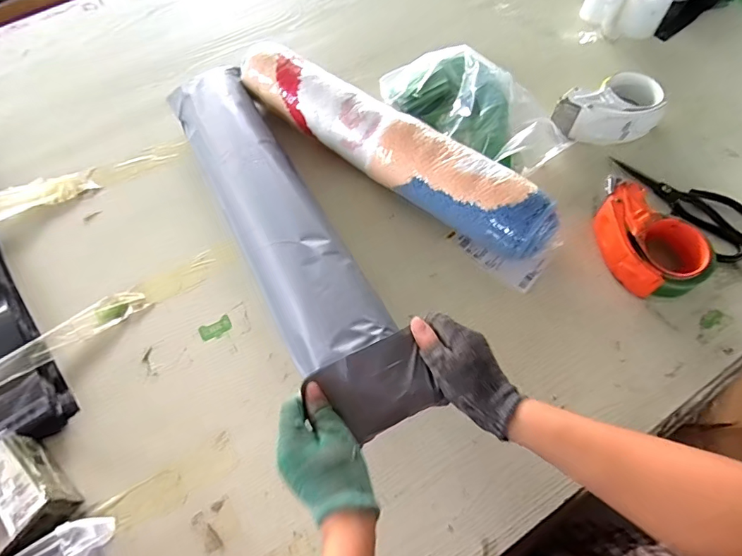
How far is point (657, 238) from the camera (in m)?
0.555
